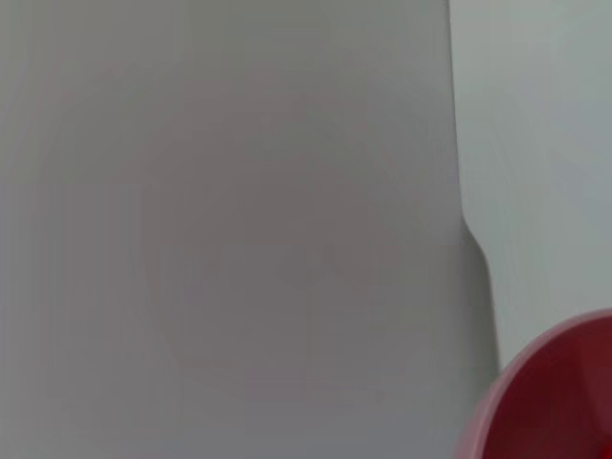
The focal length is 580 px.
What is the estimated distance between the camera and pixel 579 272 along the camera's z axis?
394 millimetres

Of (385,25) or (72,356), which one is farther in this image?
(385,25)

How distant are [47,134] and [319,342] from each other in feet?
0.759

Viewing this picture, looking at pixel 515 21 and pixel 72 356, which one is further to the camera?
pixel 515 21

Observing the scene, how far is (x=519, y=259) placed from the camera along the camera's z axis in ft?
1.450

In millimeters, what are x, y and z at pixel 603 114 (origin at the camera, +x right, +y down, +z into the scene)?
(204, -79, 394)

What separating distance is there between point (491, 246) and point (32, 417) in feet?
1.149

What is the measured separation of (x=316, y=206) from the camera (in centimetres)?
44.5

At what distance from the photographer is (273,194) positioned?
43.1cm

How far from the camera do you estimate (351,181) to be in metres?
0.467

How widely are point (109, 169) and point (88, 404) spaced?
153 mm

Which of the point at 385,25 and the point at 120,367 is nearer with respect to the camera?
the point at 120,367

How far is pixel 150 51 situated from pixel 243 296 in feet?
0.609

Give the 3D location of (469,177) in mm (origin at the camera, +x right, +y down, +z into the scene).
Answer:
(146, -47, 505)

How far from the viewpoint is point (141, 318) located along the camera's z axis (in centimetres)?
39.3

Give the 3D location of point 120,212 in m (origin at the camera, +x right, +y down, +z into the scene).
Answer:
(-0.120, -0.013, 0.392)

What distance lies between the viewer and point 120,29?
1.341 feet

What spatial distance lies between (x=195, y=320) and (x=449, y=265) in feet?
0.728

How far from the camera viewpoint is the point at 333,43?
19.04 inches

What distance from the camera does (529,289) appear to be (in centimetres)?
43.1

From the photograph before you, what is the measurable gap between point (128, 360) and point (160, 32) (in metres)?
0.230
